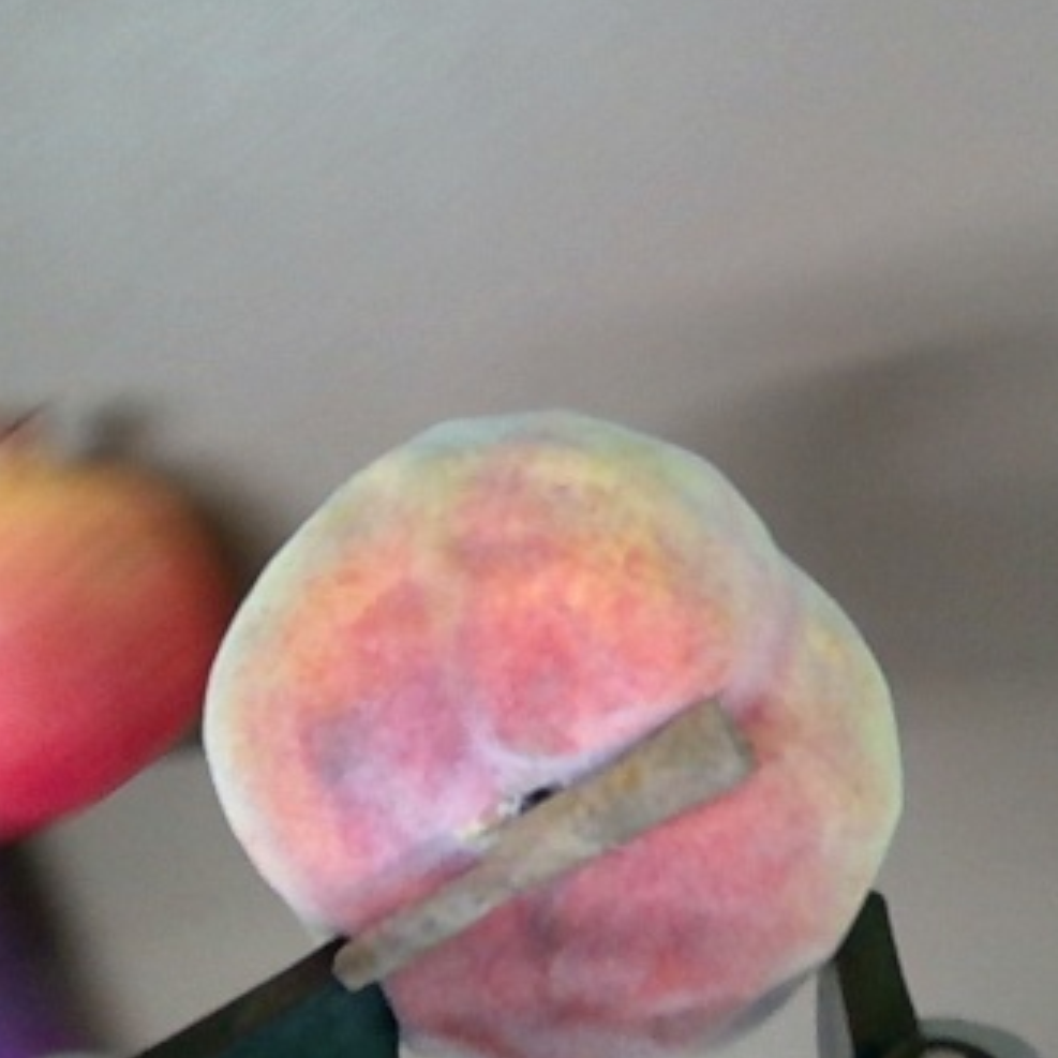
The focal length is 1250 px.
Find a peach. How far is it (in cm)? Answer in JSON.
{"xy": [522, 590], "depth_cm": 11.7}
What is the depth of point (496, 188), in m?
0.272
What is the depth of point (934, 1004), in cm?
32.3
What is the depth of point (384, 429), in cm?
28.6
